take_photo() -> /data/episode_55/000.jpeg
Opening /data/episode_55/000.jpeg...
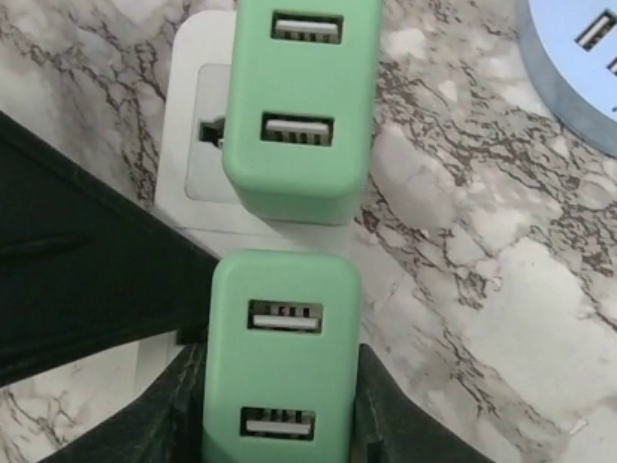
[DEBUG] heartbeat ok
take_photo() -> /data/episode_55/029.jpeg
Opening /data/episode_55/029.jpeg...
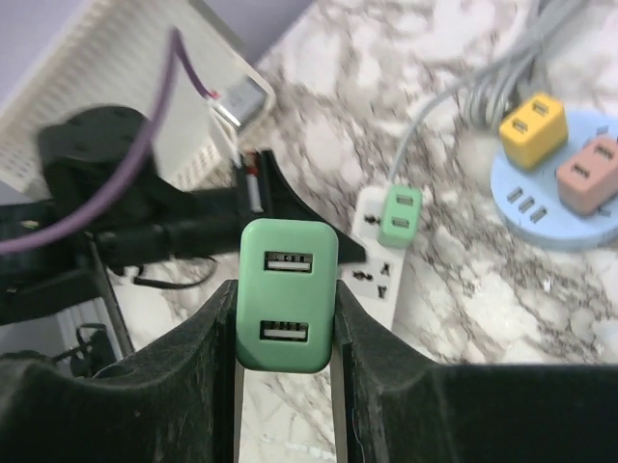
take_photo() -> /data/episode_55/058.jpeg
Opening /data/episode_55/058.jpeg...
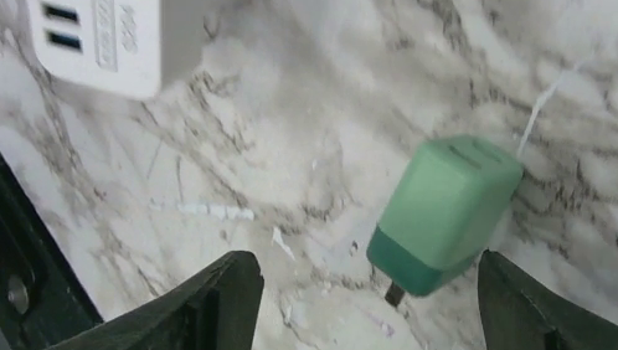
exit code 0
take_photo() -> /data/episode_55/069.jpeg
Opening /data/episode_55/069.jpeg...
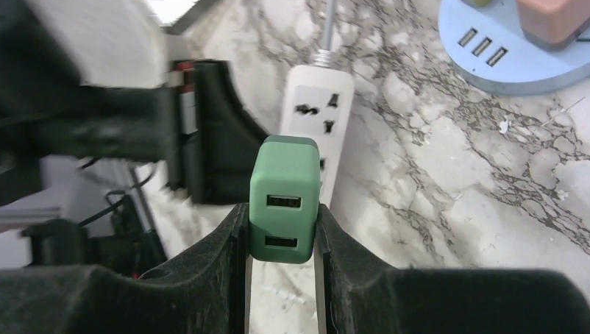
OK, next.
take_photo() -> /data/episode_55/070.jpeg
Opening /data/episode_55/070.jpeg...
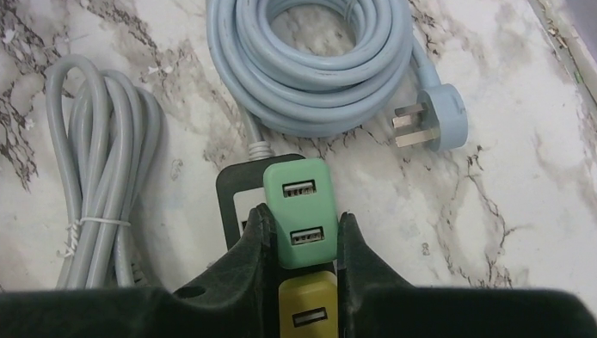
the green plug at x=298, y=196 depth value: 5.5 in.
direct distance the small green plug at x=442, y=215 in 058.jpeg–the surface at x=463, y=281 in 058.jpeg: 2.2 in.
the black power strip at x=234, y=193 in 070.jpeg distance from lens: 7.4 in.
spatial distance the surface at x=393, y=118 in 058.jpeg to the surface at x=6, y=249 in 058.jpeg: 14.5 in.
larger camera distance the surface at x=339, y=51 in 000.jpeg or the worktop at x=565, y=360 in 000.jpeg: The worktop at x=565, y=360 in 000.jpeg.
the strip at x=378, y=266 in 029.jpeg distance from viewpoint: 14.2 in.
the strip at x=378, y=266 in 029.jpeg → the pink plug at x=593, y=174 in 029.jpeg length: 6.6 in.
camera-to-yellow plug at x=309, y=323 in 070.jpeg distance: 1.8 in.
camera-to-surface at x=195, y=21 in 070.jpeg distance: 9.2 in.
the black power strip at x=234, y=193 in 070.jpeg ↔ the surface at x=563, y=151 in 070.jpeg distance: 7.9 in.
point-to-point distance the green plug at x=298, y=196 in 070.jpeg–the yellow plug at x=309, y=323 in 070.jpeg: 3.7 in.
